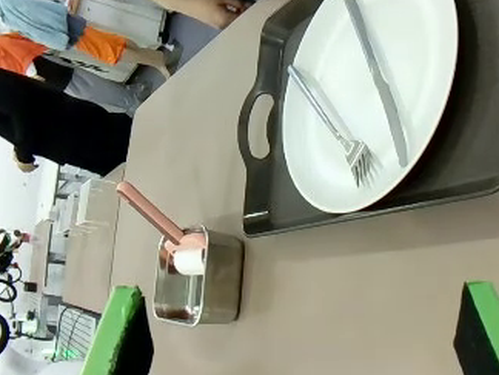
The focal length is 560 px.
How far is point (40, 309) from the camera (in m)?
3.84
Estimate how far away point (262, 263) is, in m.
0.64
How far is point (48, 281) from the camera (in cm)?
390.1
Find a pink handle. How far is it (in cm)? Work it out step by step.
Pixel: (127, 190)
Opposite edges: (119, 184), (180, 238)
Size in pixels = √((180 − 119)² + (238 − 184)²) = 81 px
Real size ≈ 10.6 cm
Distance from the camera = focal length × real size / size in pixels = 560 × 10.6 / 81 = 73.3 cm
